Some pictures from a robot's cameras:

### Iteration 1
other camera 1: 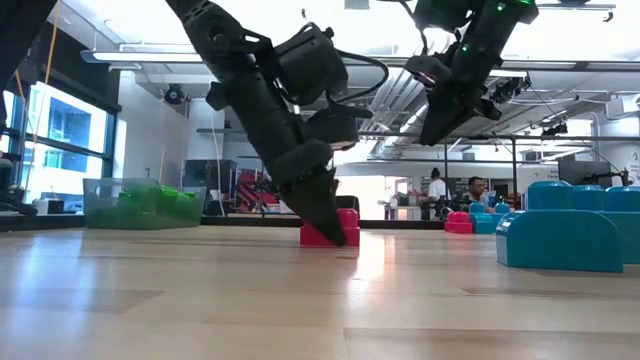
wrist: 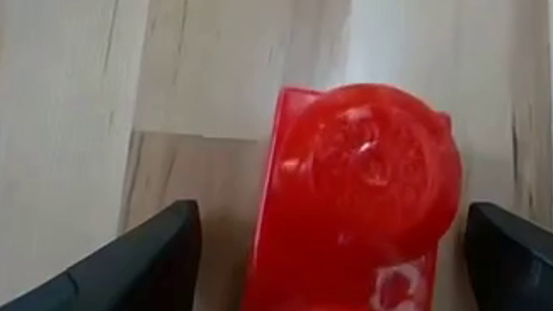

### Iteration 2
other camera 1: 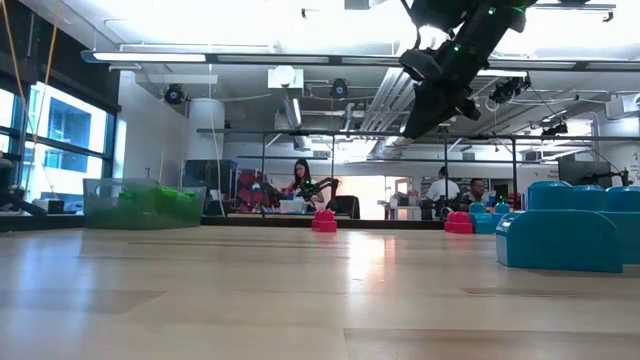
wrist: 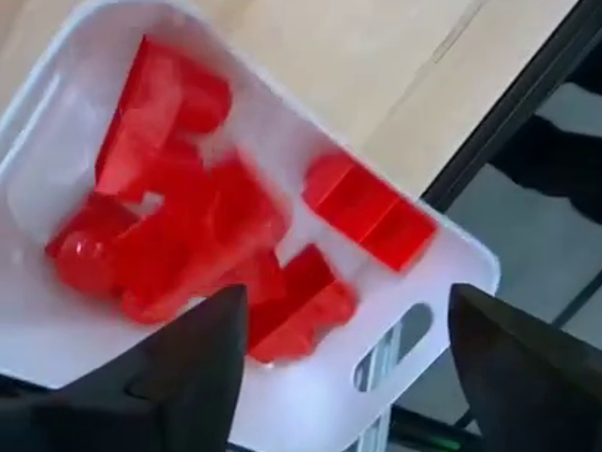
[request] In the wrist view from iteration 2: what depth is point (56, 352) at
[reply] ~17.9cm
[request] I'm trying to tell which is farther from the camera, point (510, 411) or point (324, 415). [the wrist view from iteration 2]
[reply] Point (324, 415)
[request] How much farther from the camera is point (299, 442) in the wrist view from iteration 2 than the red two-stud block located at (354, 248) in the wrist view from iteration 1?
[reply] 15.8cm
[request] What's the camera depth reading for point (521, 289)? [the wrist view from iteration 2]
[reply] ~149.8cm
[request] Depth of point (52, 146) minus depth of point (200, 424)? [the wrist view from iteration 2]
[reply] ~13.8cm
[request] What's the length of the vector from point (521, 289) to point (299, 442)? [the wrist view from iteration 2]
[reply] ~144.6cm
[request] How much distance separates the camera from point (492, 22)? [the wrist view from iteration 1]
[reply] ~11.8cm
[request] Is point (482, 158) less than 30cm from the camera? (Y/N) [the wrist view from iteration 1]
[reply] Y
